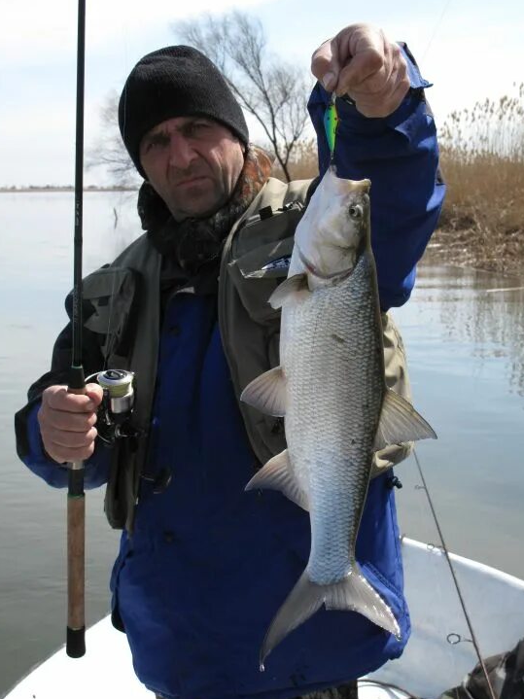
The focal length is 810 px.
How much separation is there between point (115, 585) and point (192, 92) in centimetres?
144

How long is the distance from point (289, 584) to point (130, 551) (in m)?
0.48

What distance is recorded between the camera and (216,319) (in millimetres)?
2154

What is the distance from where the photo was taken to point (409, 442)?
6.95 ft

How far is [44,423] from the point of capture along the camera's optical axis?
2125 mm

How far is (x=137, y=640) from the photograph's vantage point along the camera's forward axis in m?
2.18

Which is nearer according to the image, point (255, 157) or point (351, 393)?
point (351, 393)

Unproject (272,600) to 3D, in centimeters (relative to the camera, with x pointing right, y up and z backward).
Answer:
(3, -62, -201)

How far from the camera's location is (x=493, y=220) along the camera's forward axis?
16.4m

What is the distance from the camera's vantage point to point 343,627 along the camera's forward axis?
2000 mm

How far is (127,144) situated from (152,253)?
0.37 meters

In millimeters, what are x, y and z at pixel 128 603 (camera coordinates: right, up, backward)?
(-361, -688, -2206)

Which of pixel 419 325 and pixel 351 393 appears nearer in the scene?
pixel 351 393

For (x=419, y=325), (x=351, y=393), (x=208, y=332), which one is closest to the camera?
(x=351, y=393)

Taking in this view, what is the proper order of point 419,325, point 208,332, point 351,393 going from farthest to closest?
point 419,325 → point 208,332 → point 351,393

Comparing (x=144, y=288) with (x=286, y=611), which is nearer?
(x=286, y=611)

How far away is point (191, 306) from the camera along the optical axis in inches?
86.2

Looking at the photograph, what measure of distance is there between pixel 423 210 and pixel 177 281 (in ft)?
2.45

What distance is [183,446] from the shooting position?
2100 mm

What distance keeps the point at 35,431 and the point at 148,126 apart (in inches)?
36.9

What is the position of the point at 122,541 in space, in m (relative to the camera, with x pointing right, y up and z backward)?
(-0.41, -0.56, -2.38)

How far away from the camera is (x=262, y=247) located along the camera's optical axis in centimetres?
207

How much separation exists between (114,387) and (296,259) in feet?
2.08
